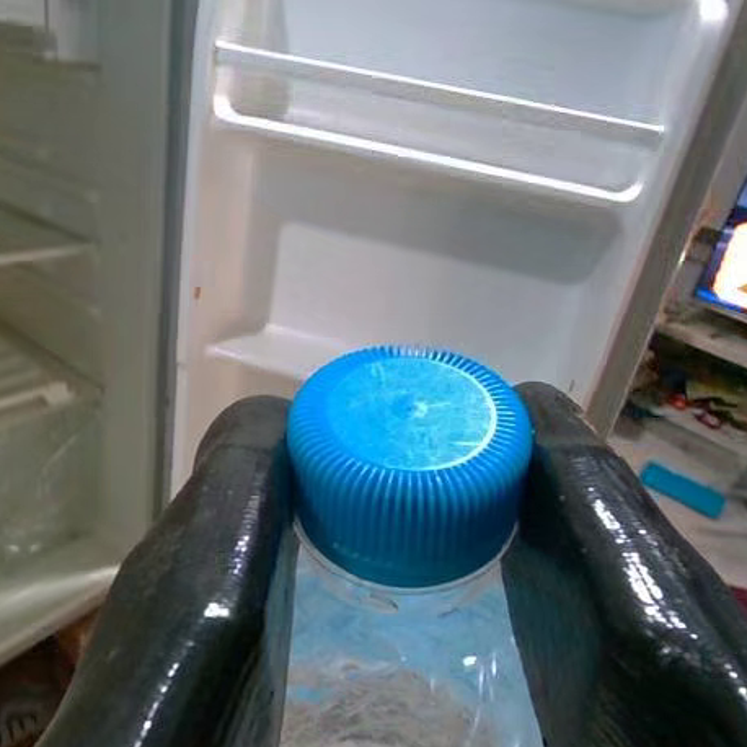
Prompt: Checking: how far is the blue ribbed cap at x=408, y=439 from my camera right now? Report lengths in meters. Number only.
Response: 0.077

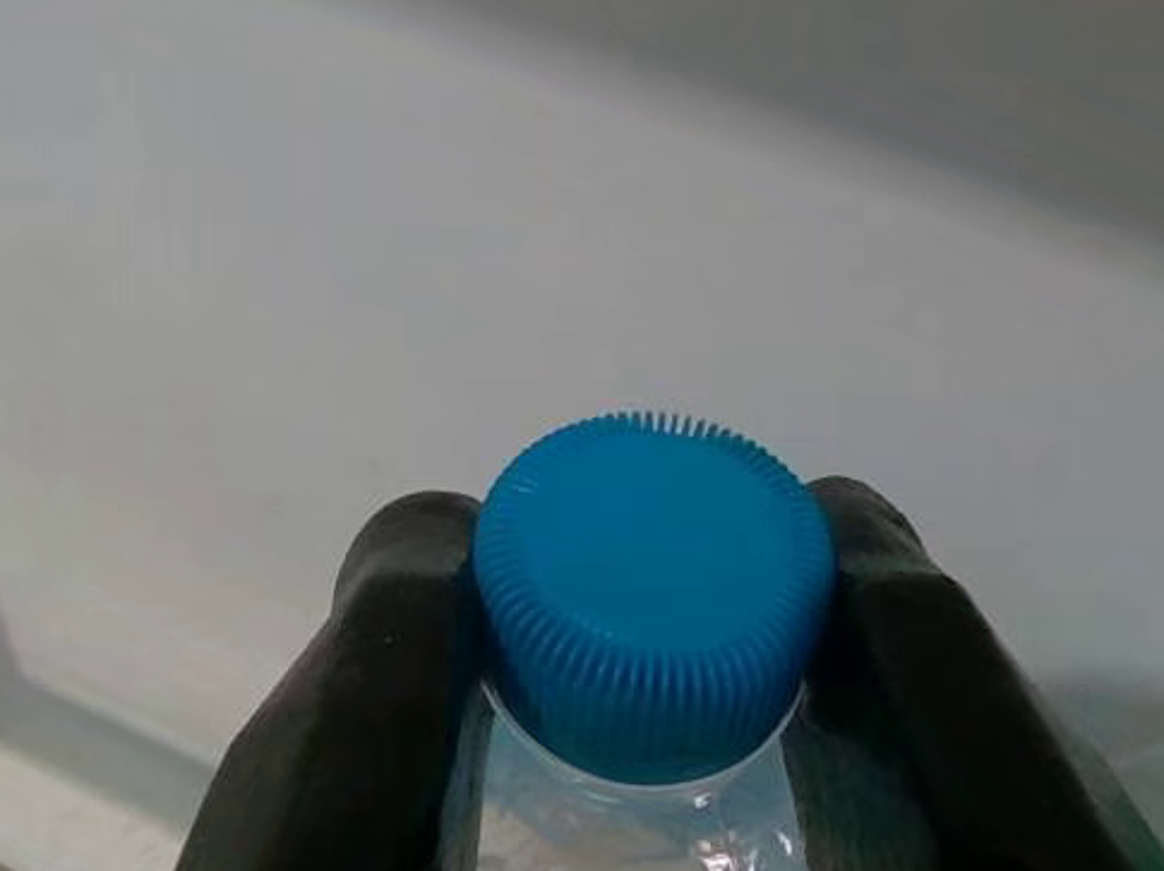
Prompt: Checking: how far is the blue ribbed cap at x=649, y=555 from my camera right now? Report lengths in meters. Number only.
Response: 0.076

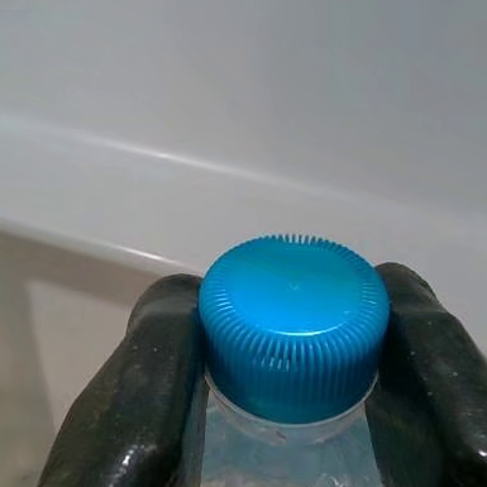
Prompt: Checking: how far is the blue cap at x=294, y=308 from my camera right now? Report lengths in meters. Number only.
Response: 0.077

